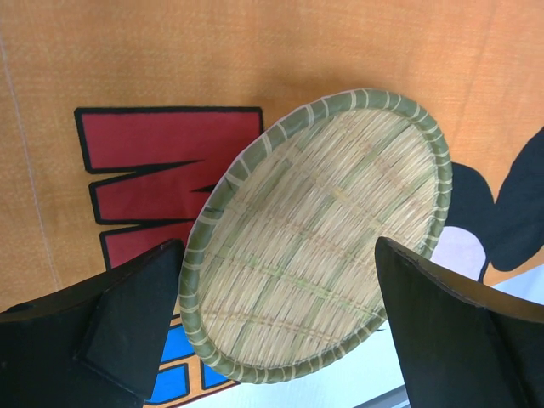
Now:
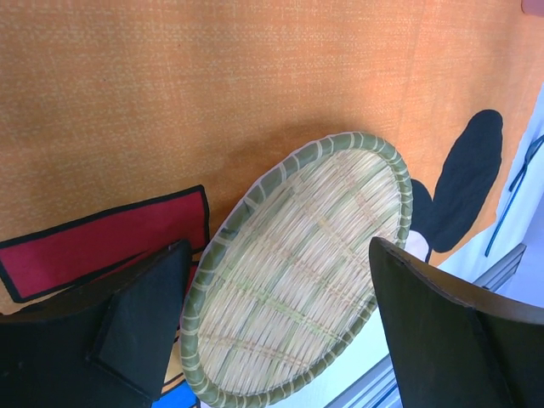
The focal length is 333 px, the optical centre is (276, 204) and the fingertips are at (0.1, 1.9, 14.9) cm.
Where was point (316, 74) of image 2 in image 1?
[384, 25]
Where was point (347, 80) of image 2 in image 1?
[415, 39]
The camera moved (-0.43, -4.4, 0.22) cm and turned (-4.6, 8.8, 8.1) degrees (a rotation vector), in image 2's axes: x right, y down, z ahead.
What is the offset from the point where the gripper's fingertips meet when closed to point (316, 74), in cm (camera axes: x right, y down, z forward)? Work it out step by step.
Match in image 1: (384, 25)
Lens distortion: small
Corrected for the turn = (384, 25) rotated by (4.6, -8.8, -8.1) degrees = (306, -15)
Parallax in y = -15 - 74 = -89 px
Pixels from centre = -15 - 204 = -219 px
Depth = (focal length * move down - pixels from centre * move ahead) / parallax = (333 * (-4.4) - (-219) * 0.22) / (-89) = (-1465.2 - (-48.18)) / (-89) = -1417.02 / (-89) = 15.9 cm
Right of the camera = (x - centre x) * depth / focal length = (316 - 276) * 15.9 / 333 = 1.9 cm
Down from the camera = (y - centre y) * depth / focal length = (74 - 204) * 15.9 / 333 = -6.2 cm
From the fingertips = (right, down, depth) - fingertips = (1.9, -6.2, 15.9) - (0.1, 1.9, 14.9) = (1.8, -8.1, 1.0) cm
Would closing now pinch that exact spot? no
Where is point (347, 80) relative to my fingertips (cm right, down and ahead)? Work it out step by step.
Match in image 1: (415, 39)
Lens distortion: small
Corrected for the turn = (415, 39) rotated by (4.6, -8.8, -8.1) degrees = (337, -2)
Parallax in y = -2 - 80 = -82 px
Pixels from centre = -2 - 204 = -206 px
Depth = (focal length * move down - pixels from centre * move ahead) / parallax = (333 * (-4.4) - (-206) * 0.22) / (-82) = (-1465.2 - (-45.32)) / (-82) = -1419.88 / (-82) = 17.3 cm
Right of the camera = (x - centre x) * depth / focal length = (347 - 276) * 17.3 / 333 = 3.7 cm
Down from the camera = (y - centre y) * depth / focal length = (80 - 204) * 17.3 / 333 = -6.4 cm
From the fingertips = (right, down, depth) - fingertips = (3.7, -6.4, 17.3) - (0.1, 1.9, 14.9) = (3.6, -8.3, 2.4) cm
Would closing now pinch that exact spot? no
